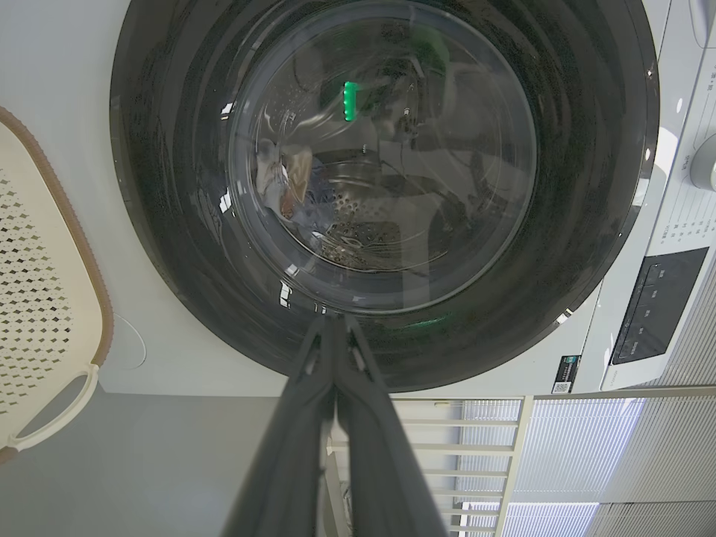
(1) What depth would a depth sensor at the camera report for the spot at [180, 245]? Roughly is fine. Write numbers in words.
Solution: fourteen inches
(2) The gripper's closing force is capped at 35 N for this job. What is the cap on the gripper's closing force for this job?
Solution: The closing force is capped at 35 N.
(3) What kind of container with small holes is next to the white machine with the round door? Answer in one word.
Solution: Basket
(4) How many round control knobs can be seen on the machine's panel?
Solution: Just one
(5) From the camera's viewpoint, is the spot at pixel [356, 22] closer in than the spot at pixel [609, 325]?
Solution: yes
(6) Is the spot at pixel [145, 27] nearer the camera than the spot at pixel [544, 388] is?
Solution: yes
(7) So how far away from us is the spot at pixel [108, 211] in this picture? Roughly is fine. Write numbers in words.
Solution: fifteen inches
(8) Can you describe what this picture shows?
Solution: A gripper points at the round, dark-rimmed glass door of a white front-loading washing machine, with a few clothes visible inside and a cream perforated basket beside it.
